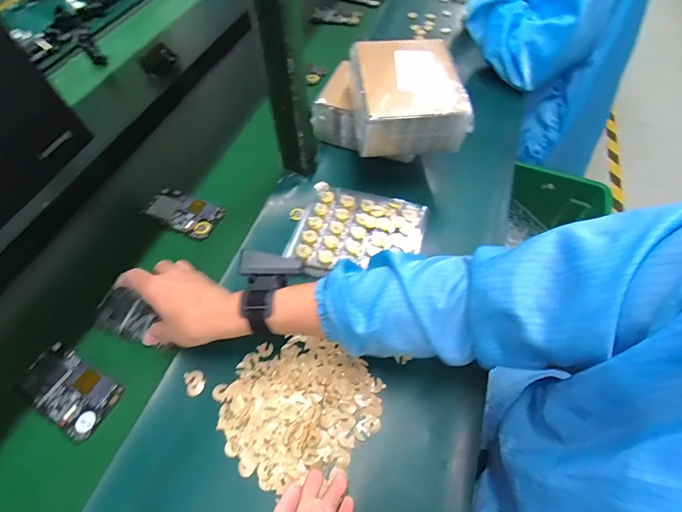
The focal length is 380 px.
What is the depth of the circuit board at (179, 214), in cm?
58.8
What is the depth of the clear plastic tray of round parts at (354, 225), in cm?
53.3
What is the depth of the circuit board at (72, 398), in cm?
44.2
